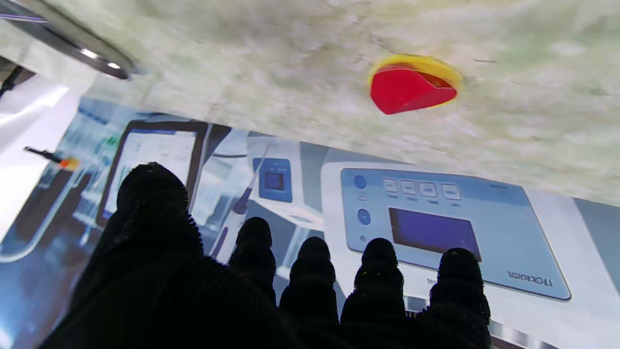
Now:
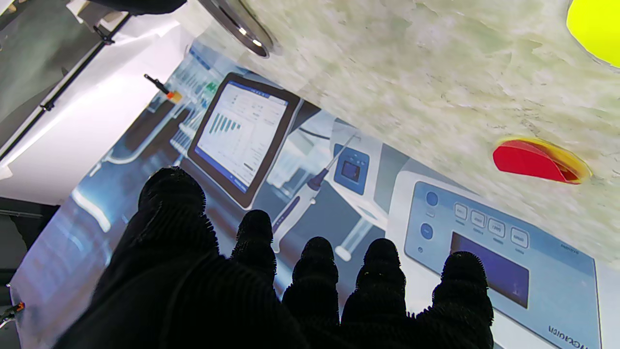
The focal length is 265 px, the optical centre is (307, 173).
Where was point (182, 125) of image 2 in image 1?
[84, 192]
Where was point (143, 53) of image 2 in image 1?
[29, 130]
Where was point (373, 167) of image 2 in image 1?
[295, 170]
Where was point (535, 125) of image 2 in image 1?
[382, 36]
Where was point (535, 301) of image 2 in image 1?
[485, 251]
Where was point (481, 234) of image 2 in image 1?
[415, 201]
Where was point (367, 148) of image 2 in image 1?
[285, 153]
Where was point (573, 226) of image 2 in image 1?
[485, 155]
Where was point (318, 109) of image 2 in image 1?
[228, 129]
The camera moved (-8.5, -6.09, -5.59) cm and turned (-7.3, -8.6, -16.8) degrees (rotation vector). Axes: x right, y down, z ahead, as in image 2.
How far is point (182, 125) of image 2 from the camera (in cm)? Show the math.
Match in image 1: (84, 192)
Lens distortion: small
With the camera's turn undone = (84, 192) rotated by (7.3, 8.6, 16.8) degrees = (150, 104)
Parallax in x = 150 - 182 = -32 px
Pixels from centre = 150 - 307 = -157 px
Depth = (focal length · move right - pixels from centre · move ahead) / parallax = (265 · (-8.5) - (-157) · (-5.59)) / (-32) = (-2252.5 - 877.63) / (-32) = -3130.13 / (-32) = 97.8 cm
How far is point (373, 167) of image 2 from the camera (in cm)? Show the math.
Match in image 1: (295, 170)
Lens distortion: small
With the camera's turn undone = (295, 170) rotated by (7.3, 8.6, 16.8) degrees = (341, 139)
Parallax in x = 341 - 373 = -32 px
Pixels from centre = 341 - 307 = 34 px
Depth = (focal length · move right - pixels from centre · move ahead) / parallax = (265 · (-8.5) - 34 · (-5.59)) / (-32) = (-2252.5 - (-190.06)) / (-32) = -2062.44 / (-32) = 64.5 cm
